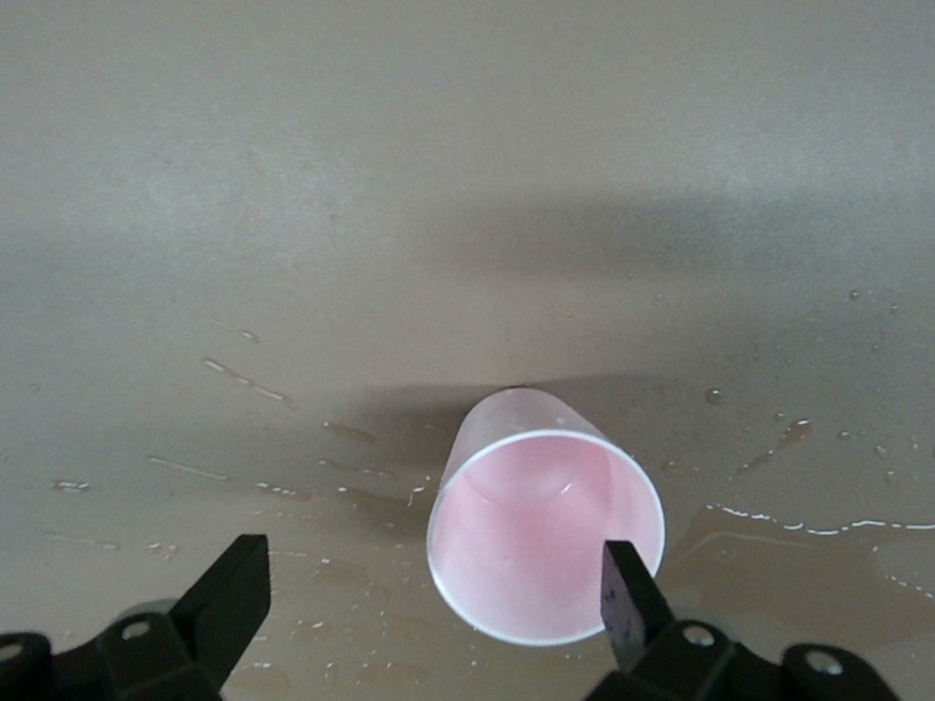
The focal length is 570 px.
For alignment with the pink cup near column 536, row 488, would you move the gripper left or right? Looks like right.
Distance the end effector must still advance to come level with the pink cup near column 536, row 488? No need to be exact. 10 centimeters from the fingertips.
